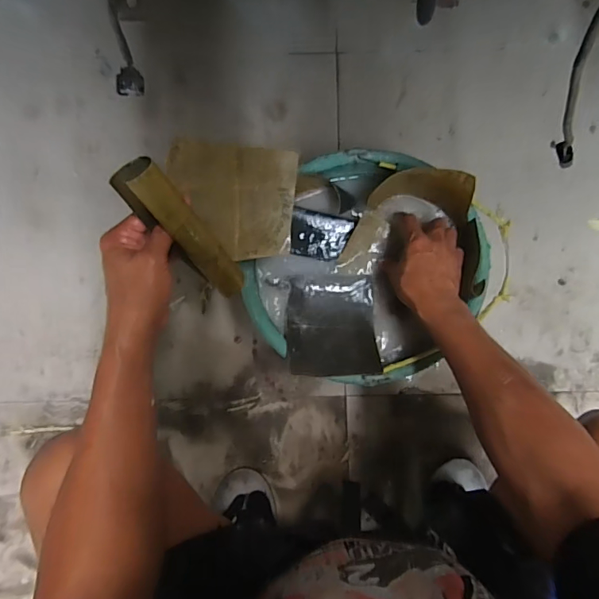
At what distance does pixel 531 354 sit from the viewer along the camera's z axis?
75.5cm

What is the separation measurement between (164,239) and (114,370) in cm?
11.7

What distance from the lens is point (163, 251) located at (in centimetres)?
38.3

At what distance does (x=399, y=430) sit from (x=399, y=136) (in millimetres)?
501

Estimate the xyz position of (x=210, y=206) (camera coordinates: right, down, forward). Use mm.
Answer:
(-86, -91, 441)

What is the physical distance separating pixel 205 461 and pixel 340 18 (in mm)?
791

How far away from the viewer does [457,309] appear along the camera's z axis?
18.86 inches

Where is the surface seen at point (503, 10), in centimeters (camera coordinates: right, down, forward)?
(36.7, -52.0, 81.6)

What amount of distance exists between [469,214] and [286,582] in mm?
449

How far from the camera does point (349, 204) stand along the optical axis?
606 millimetres

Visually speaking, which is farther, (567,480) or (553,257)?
(553,257)

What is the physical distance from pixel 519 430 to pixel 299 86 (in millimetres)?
665

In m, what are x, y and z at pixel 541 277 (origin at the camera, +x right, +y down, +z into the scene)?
(0.414, -0.037, 0.777)

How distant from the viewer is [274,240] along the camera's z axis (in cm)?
49.9

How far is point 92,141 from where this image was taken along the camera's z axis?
80.3 centimetres

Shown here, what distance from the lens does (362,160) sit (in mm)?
577

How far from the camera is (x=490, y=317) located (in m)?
0.770

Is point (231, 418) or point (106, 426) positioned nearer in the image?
point (106, 426)

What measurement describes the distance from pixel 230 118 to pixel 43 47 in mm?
354

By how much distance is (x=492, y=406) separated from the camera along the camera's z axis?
409 millimetres

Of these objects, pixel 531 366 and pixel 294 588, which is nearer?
pixel 294 588
